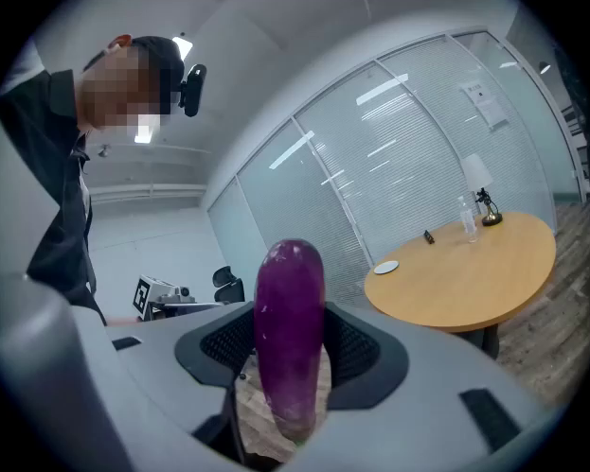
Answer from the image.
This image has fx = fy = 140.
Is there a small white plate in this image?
Yes
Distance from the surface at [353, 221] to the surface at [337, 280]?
0.64 m
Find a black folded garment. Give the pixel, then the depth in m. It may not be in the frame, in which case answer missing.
missing
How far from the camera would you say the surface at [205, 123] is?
1.75 m
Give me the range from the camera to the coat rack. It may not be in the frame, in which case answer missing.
missing
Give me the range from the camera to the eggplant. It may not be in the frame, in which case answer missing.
0.07 m
